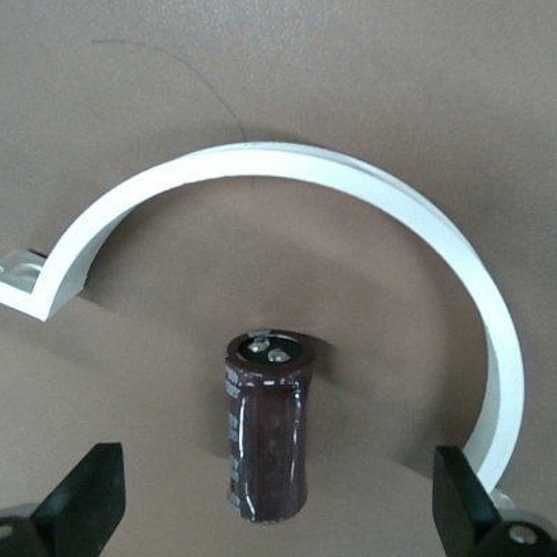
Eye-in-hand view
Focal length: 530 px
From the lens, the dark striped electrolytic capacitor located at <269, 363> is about 0.170 m away.
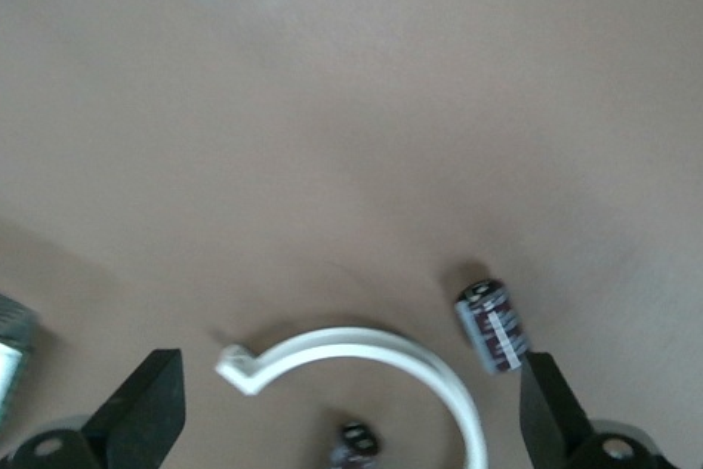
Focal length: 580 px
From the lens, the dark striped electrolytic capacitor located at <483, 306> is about 0.324 m away.
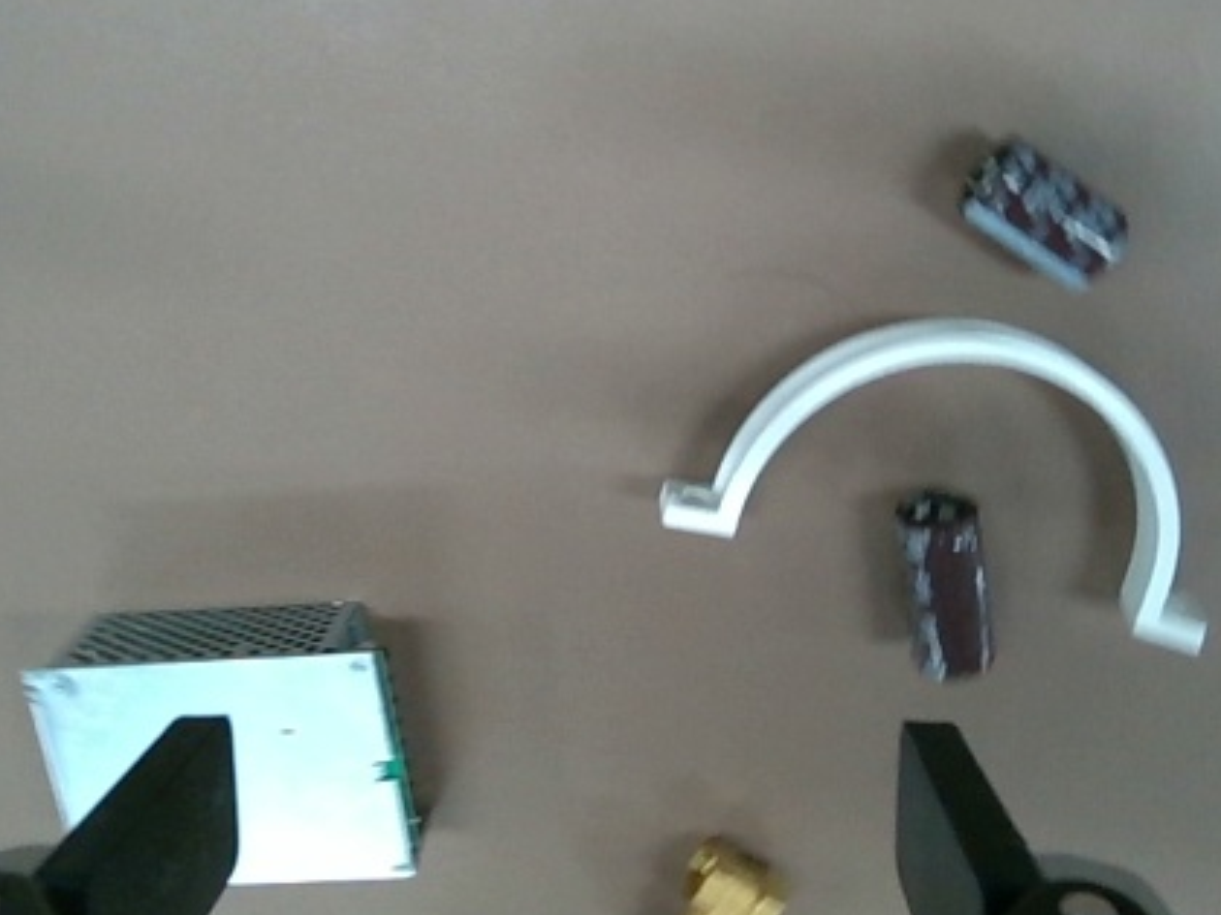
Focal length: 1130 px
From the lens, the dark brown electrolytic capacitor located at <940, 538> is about 0.390 m away.
